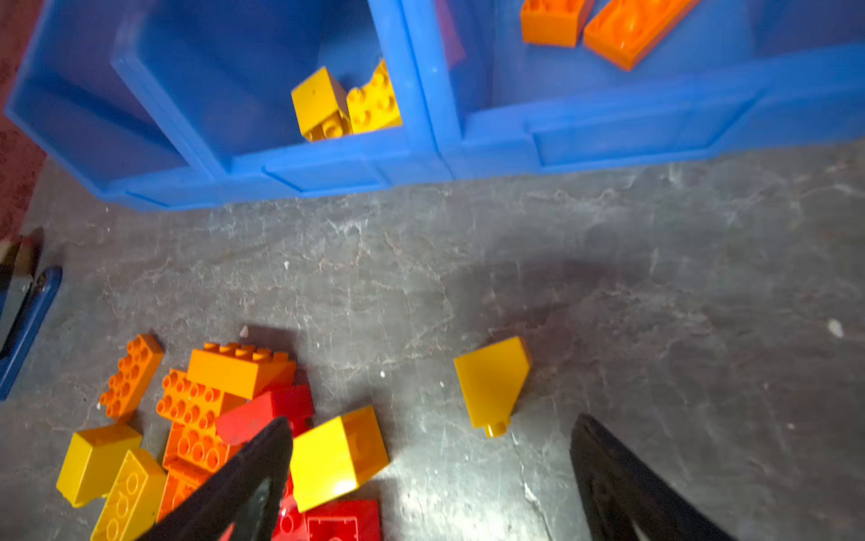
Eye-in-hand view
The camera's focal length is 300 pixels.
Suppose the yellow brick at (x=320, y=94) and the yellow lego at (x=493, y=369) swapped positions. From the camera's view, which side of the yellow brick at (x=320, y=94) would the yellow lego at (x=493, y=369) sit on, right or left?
left
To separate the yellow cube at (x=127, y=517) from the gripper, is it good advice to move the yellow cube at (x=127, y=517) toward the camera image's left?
yes
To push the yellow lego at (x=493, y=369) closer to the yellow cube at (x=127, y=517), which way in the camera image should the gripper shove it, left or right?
left
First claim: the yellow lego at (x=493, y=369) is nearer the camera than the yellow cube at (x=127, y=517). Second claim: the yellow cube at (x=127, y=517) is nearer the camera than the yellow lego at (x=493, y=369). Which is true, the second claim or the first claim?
the first claim
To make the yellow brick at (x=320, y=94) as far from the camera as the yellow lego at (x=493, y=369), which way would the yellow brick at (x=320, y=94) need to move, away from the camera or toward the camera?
toward the camera
